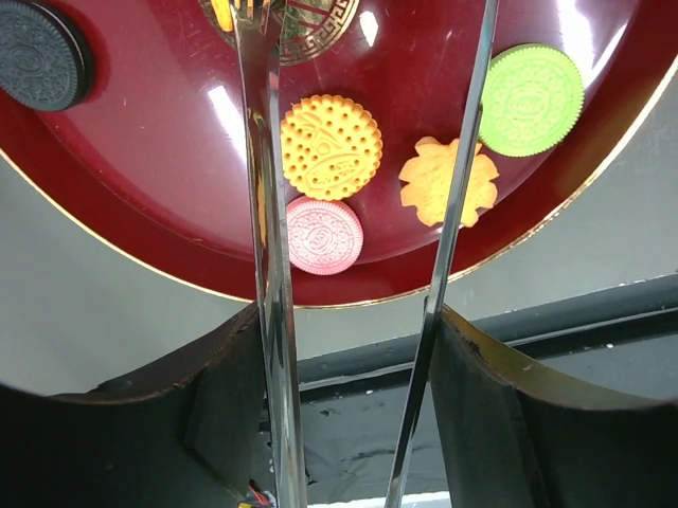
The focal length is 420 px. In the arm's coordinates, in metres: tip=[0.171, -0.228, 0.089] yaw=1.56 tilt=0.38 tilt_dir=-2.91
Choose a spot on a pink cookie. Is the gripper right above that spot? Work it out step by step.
Pink cookie: pixel (323, 236)
Going straight down, the gripper lands at: (361, 228)
Offset right in the picture: about -0.019 m
Offset up in the picture: about -0.005 m
Picture right, in the arm's axes = (cos(yaw), sin(yaw)) = (cos(1.56), sin(1.56)) = (0.011, 1.000)
Picture up, in the arm's axes = (-sin(yaw), cos(yaw)) = (-1.000, 0.011)
Move = offset right * picture right + offset up * picture up = -0.019 * (0.011, 1.000) + (-0.005) * (-1.000, 0.011) = (0.005, -0.019) m
Goal = tip + move = (0.171, -0.228) + (0.005, -0.019) = (0.176, -0.247) m
Length of the move = sqrt(0.005^2 + (-0.019)^2) = 0.01965 m
Lined up (within 0.02 m)? 0.01965 < 0.02, so yes
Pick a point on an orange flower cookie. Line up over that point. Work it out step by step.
Orange flower cookie: pixel (424, 185)
Going straight down, the gripper lands at: (361, 228)
Offset right in the picture: about 0.029 m
Offset up in the picture: about 0.026 m
Picture right, in the arm's axes = (cos(yaw), sin(yaw)) = (cos(1.56), sin(1.56)) = (0.011, 1.000)
Picture up, in the arm's axes = (-sin(yaw), cos(yaw)) = (-1.000, 0.011)
Move = offset right * picture right + offset up * picture up = 0.029 * (0.011, 1.000) + 0.026 * (-1.000, 0.011) = (-0.026, 0.029) m
Goal = tip + move = (0.171, -0.228) + (-0.026, 0.029) = (0.145, -0.199) m
Length of the move = sqrt((-0.026)^2 + 0.029^2) = 0.039 m
Lined up before moving (within 0.02 m)? 0.039 >= 0.02, so no
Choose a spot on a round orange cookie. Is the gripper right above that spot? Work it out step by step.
Round orange cookie: pixel (331, 146)
Going straight down, the gripper lands at: (361, 228)
Offset right in the picture: about -0.012 m
Offset up in the picture: about 0.043 m
Picture right, in the arm's axes = (cos(yaw), sin(yaw)) = (cos(1.56), sin(1.56)) = (0.011, 1.000)
Picture up, in the arm's axes = (-sin(yaw), cos(yaw)) = (-1.000, 0.011)
Move = offset right * picture right + offset up * picture up = -0.012 * (0.011, 1.000) + 0.043 * (-1.000, 0.011) = (-0.043, -0.012) m
Goal = tip + move = (0.171, -0.228) + (-0.043, -0.012) = (0.128, -0.240) m
Length of the move = sqrt((-0.043)^2 + (-0.012)^2) = 0.045 m
Lined up (within 0.02 m)? 0.045 >= 0.02, so no
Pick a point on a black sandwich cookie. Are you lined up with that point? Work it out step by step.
Black sandwich cookie: pixel (42, 54)
Going straight down, the gripper lands at: (361, 228)
Offset right in the picture: about -0.137 m
Offset up in the picture: about 0.083 m
Picture right, in the arm's axes = (cos(yaw), sin(yaw)) = (cos(1.56), sin(1.56)) = (0.011, 1.000)
Picture up, in the arm's axes = (-sin(yaw), cos(yaw)) = (-1.000, 0.011)
Move = offset right * picture right + offset up * picture up = -0.137 * (0.011, 1.000) + 0.083 * (-1.000, 0.011) = (-0.085, -0.136) m
Goal = tip + move = (0.171, -0.228) + (-0.085, -0.136) = (0.086, -0.364) m
Length of the move = sqrt((-0.085)^2 + (-0.136)^2) = 0.160 m
Lined up (within 0.02 m)? 0.160 >= 0.02, so no
